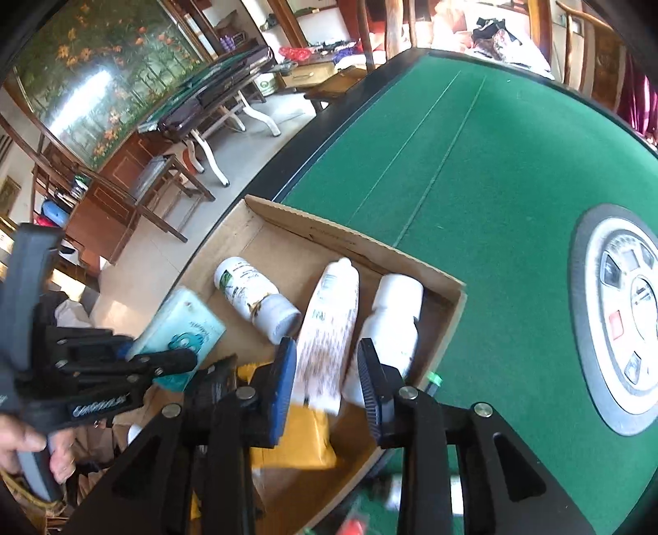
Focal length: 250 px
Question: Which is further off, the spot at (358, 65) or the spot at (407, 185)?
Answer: The spot at (358, 65)

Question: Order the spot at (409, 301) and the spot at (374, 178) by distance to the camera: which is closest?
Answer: The spot at (409, 301)

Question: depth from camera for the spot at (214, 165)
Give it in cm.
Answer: Approx. 140.7 centimetres

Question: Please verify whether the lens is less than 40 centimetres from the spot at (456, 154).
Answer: Yes

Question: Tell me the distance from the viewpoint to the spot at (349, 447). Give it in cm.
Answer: Approx. 13.8 centimetres

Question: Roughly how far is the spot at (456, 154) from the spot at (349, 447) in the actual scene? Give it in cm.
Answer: Approx. 27.6 centimetres

